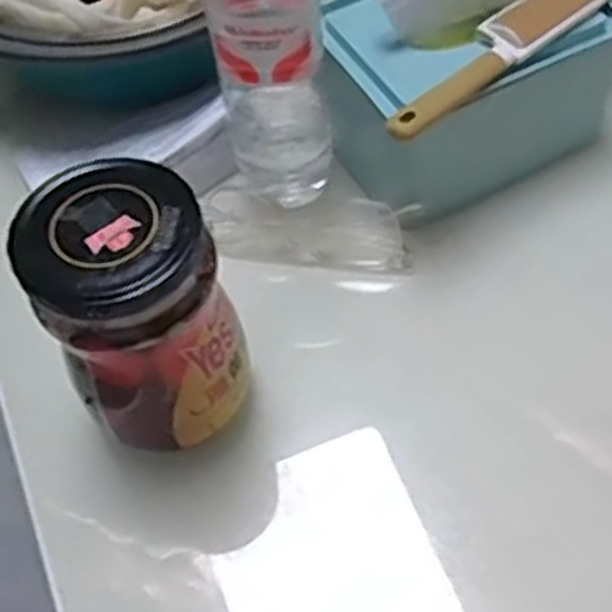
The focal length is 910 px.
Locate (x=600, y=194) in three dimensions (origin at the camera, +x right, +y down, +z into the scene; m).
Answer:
(0.204, -0.077, 0.617)

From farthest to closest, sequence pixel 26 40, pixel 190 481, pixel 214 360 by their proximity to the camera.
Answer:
pixel 26 40
pixel 190 481
pixel 214 360

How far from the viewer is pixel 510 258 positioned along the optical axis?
591mm

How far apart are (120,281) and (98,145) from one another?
262 millimetres

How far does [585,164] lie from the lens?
622mm

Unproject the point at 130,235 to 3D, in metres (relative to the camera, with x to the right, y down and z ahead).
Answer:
(-0.076, -0.031, 0.406)

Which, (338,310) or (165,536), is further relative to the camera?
(338,310)

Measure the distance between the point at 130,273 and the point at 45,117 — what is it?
299mm

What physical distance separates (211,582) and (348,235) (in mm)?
229

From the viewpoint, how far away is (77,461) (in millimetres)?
518

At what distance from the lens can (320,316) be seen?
21.70 inches

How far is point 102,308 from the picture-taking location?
399mm

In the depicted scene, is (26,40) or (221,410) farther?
(26,40)

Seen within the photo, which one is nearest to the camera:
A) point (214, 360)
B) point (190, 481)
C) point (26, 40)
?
point (214, 360)

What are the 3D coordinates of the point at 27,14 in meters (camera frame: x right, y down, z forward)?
(-0.170, -0.180, 0.579)

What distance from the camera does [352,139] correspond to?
59.5 cm

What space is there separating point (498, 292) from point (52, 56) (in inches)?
12.34

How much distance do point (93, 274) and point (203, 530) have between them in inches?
6.76

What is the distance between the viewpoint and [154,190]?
1.376ft

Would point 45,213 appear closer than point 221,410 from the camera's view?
Yes

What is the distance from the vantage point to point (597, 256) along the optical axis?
600 millimetres

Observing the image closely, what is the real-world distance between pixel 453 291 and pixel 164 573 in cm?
23.8

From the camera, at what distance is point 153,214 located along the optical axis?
41.1cm
